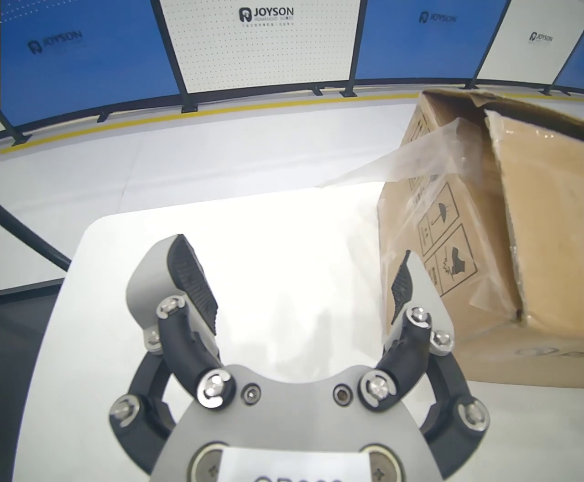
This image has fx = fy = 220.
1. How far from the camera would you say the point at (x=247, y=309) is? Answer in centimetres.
25.0 centimetres
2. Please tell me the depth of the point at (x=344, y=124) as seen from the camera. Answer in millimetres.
1725 millimetres
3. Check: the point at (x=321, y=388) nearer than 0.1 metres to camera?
Yep
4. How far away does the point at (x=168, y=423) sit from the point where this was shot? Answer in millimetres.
70 millimetres
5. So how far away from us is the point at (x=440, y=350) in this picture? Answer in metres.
0.077 metres
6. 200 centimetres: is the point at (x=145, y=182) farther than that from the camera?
Nope
